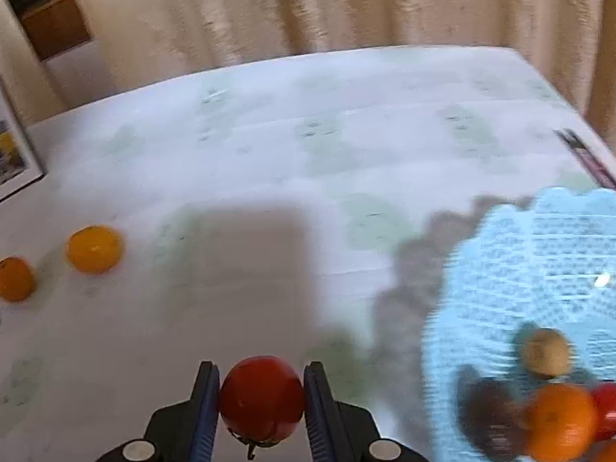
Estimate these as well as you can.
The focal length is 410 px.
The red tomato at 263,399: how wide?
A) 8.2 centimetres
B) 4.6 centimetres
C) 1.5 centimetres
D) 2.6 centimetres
D)
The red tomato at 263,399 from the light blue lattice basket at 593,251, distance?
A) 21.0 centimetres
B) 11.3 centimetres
A)
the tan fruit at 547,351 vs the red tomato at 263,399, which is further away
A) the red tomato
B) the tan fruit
B)
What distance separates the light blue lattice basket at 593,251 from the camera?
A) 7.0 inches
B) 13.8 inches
A)
